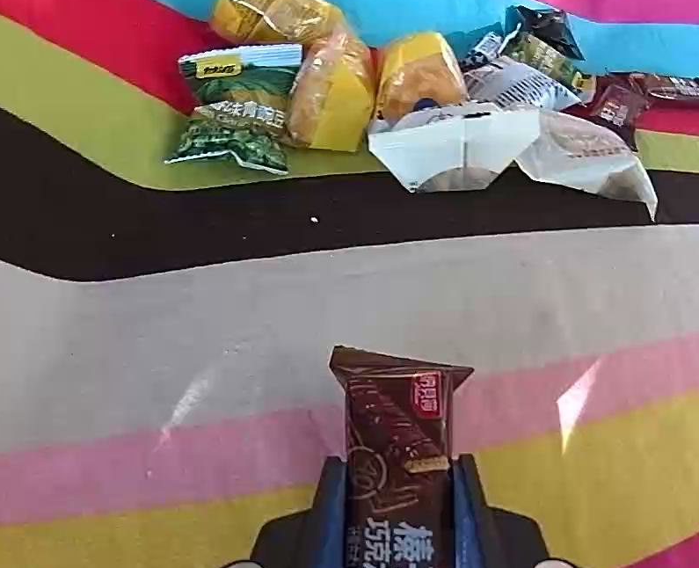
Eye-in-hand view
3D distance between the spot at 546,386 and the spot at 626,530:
0.05 meters
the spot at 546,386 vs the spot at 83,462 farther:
the spot at 546,386
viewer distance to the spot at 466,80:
0.28 meters
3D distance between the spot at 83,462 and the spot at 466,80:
0.26 meters
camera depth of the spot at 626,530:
0.13 meters
